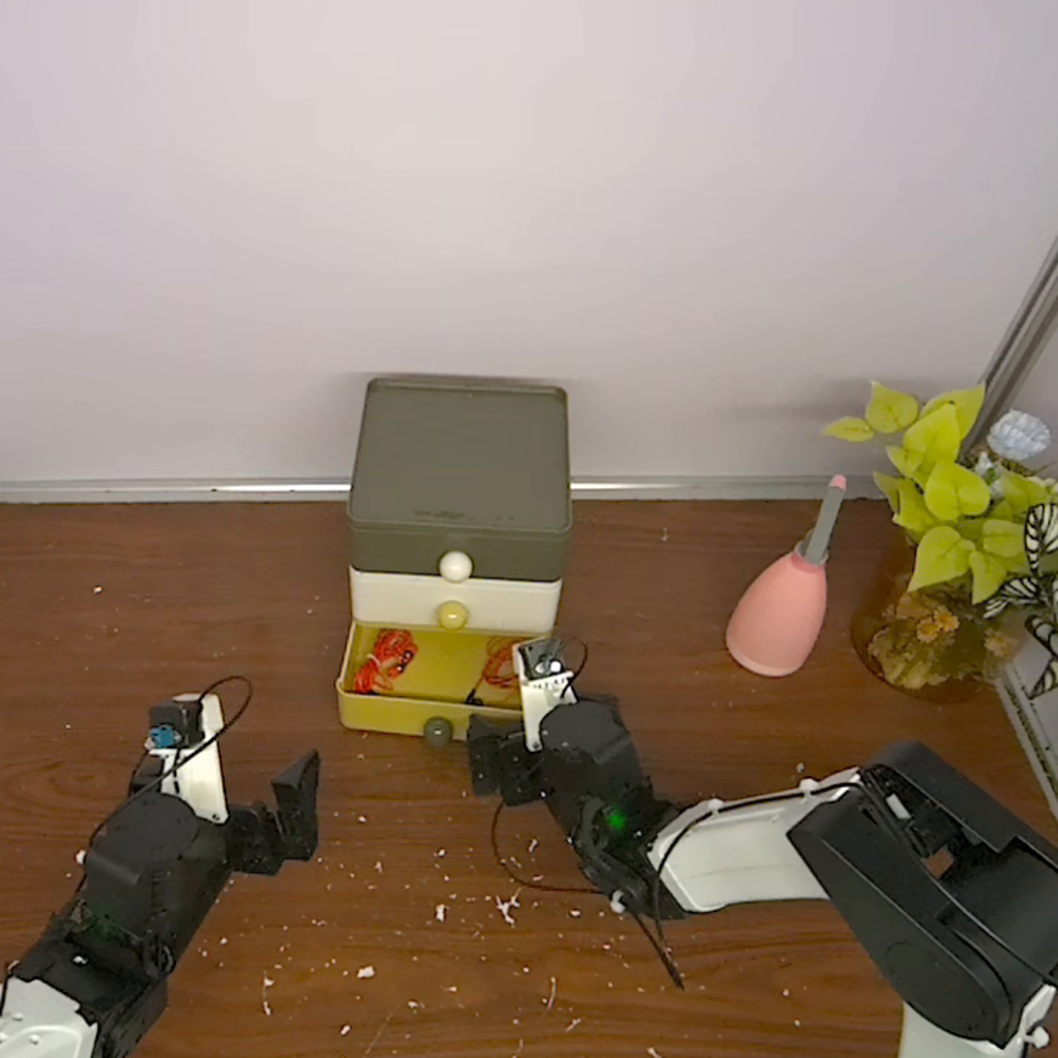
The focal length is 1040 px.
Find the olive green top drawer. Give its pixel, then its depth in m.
(498, 530), 0.924 m
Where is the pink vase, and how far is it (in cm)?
(776, 624), 103.1 cm
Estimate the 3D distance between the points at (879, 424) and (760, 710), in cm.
30.2
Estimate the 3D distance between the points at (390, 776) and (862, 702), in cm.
49.7
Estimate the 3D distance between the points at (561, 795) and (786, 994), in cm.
28.2
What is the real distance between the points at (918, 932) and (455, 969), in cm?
45.8
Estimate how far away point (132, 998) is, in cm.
63.9
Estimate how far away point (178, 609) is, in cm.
113.8
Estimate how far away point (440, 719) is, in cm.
99.3
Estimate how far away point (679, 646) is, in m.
1.084
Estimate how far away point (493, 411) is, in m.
1.013
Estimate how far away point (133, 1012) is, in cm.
63.8
